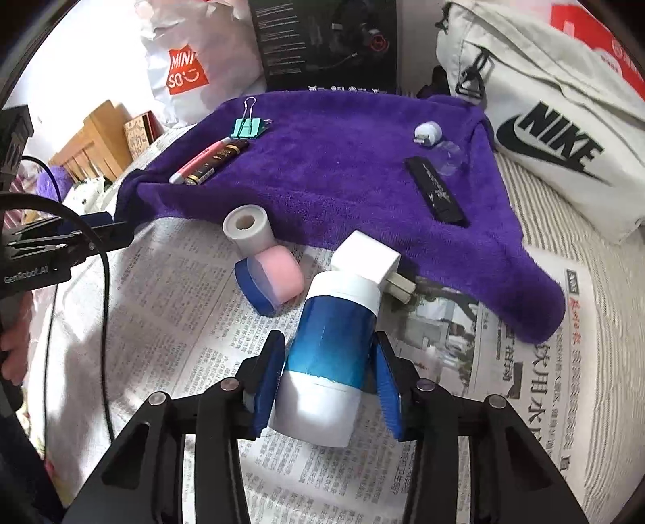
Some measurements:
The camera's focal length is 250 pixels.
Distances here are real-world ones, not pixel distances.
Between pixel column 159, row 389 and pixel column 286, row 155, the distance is twenty-two centimetres.
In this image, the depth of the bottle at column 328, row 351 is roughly nine centimetres.
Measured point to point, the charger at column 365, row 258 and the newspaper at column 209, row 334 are ten centimetres apart.
